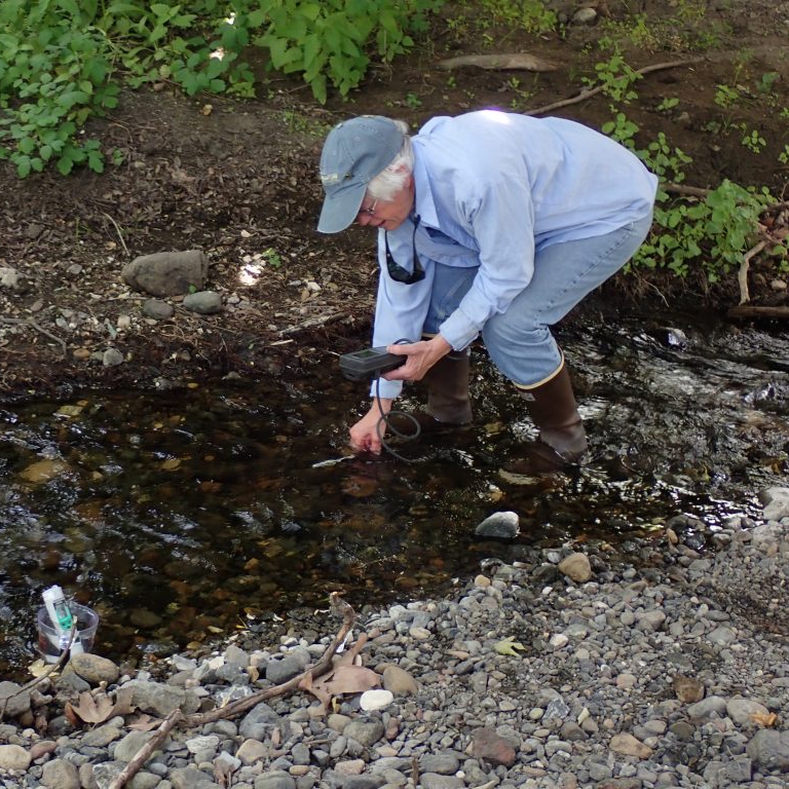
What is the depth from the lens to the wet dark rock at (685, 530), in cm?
373.6
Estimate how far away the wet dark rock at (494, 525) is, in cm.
373.8
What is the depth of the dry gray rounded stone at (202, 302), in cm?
494.9
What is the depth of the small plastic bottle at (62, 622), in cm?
305.3
